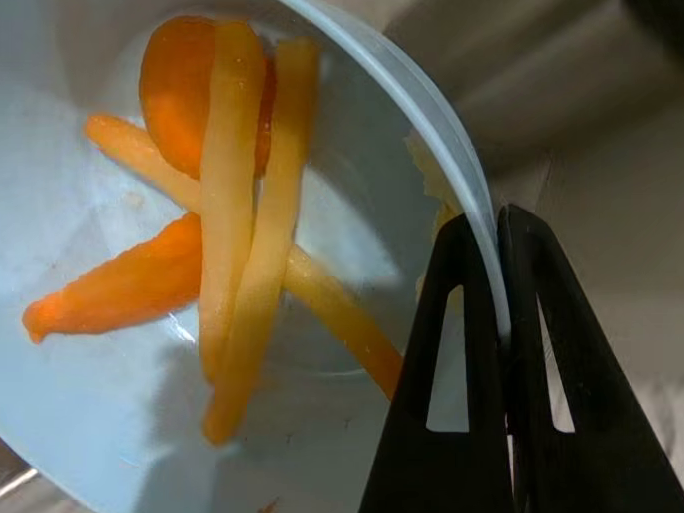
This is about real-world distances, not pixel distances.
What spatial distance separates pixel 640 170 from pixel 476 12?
20.5cm

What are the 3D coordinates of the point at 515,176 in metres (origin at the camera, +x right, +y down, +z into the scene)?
(0.194, -0.089, 0.698)

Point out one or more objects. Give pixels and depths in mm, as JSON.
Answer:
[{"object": "dish", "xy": [44, 284], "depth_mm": 172}]

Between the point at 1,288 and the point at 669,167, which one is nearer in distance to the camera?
the point at 1,288

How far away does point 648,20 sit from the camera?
0.401 meters

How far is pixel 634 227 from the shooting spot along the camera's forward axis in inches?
20.91

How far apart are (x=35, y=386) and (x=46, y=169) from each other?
0.171 feet

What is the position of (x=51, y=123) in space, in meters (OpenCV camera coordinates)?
(-0.068, -0.032, 0.165)

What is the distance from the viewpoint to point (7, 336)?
16.5cm

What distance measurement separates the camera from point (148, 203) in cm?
18.0

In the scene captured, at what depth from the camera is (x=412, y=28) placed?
2.055 ft

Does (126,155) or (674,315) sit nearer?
(126,155)

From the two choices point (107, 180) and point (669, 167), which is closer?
point (107, 180)

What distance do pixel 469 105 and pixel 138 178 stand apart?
45.1 cm

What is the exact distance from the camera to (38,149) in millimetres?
166

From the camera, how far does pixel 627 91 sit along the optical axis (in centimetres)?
48.2

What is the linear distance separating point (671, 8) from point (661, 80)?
7.6cm

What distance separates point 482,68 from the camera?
1.789 ft
